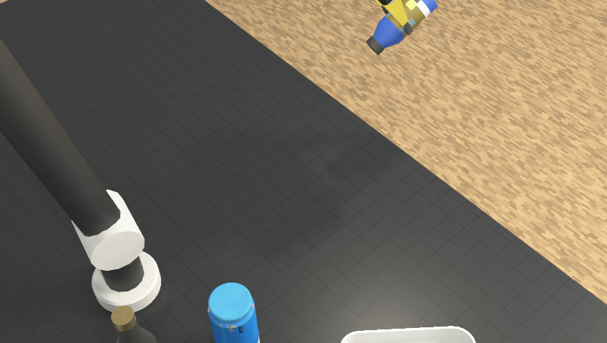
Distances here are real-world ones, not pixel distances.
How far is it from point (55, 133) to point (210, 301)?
33.5 cm

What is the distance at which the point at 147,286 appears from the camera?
128.0cm

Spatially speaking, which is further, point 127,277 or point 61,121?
point 61,121

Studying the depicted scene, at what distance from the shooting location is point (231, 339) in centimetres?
114.9

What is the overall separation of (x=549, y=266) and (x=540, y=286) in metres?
0.045

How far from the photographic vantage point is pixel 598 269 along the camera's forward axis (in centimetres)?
231.1

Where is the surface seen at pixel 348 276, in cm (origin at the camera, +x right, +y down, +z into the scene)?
(7.9, 18.1, 132.3)

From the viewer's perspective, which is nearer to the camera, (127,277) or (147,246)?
(127,277)

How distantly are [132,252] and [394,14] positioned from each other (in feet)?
1.779

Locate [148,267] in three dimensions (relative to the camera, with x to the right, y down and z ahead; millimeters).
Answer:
(-264, 164, 1304)

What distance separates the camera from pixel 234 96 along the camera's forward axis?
63.74 inches

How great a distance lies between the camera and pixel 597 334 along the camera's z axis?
123.9 cm

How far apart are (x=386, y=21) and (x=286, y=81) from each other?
0.476 metres

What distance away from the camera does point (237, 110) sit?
159.1 cm

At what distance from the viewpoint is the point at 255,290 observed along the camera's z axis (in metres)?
1.309

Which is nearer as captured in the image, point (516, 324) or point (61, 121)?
point (516, 324)

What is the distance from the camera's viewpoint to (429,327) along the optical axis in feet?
3.972
